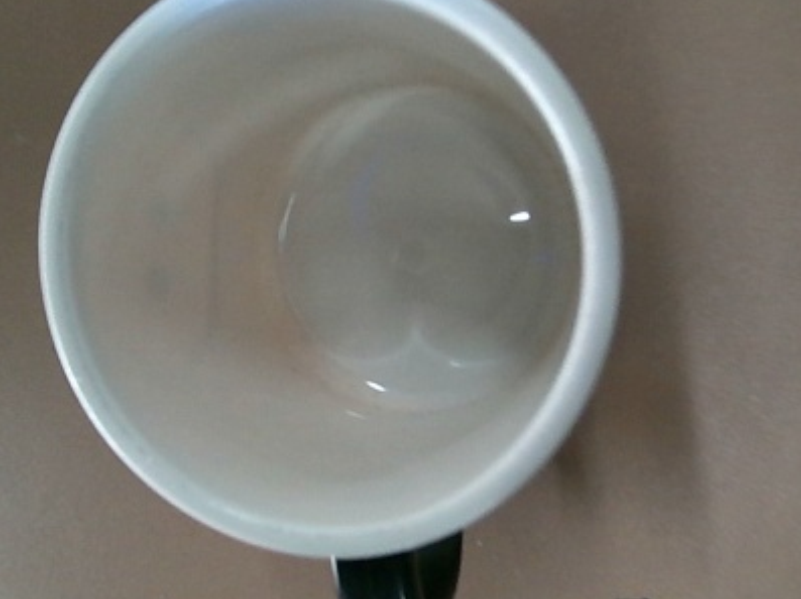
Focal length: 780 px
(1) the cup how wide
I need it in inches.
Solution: Roughly 3.8 inches.
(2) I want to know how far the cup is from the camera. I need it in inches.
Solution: Roughly 8.3 inches.
